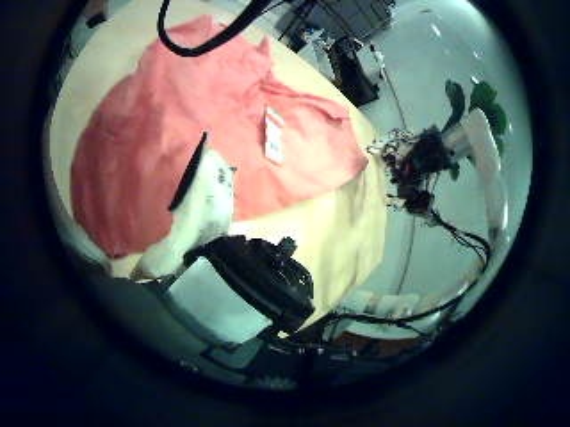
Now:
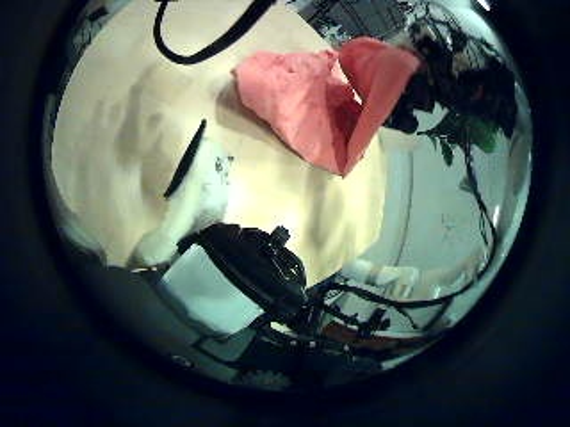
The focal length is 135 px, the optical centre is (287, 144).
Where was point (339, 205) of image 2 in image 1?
[324, 261]
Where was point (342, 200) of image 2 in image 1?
[329, 254]
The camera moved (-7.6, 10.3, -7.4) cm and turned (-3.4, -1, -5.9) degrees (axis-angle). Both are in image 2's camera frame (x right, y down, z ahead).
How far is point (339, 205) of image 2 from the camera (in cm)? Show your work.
Match in image 1: (324, 261)
Lens distortion: too large to triangulate
Estimated depth ~ 33.0 cm
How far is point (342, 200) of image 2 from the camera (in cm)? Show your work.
Match in image 1: (329, 254)
Lens distortion: too large to triangulate
Estimated depth ~ 34.4 cm
